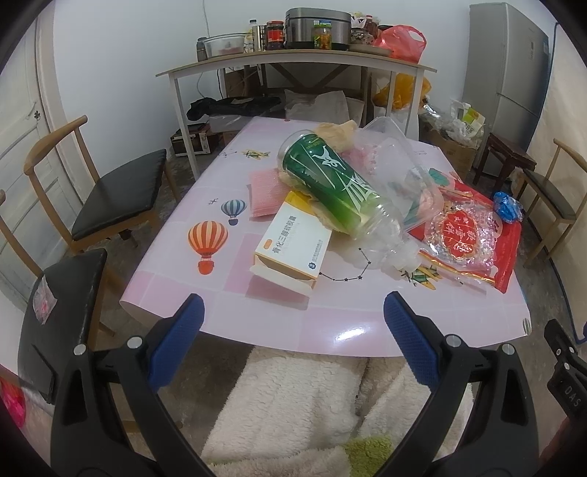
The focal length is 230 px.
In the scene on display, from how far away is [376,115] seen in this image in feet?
4.912

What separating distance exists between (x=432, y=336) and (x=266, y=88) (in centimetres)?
217.2

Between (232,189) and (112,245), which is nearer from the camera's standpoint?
(232,189)

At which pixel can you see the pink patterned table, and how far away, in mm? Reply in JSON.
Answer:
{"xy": [330, 326], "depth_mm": 223}

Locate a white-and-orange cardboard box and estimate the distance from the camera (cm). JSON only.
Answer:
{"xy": [291, 247], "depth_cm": 25.6}

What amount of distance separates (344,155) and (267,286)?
0.251 meters

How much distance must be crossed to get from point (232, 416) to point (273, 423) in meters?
0.049

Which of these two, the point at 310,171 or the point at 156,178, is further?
the point at 156,178

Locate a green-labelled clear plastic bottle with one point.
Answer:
(339,196)

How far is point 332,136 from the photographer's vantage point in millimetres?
358

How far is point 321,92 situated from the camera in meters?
1.433

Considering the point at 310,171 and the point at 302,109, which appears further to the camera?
the point at 302,109

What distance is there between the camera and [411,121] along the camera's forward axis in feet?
2.605

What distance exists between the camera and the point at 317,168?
0.961ft

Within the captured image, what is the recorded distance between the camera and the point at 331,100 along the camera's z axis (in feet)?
4.172

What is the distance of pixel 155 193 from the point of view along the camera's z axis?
53.5 cm

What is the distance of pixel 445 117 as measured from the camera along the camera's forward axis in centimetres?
132.8

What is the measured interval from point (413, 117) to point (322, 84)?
1069mm

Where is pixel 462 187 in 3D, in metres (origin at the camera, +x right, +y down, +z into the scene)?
(0.292, -0.083, 0.311)

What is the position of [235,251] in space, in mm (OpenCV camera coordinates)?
(-80, 22, 295)
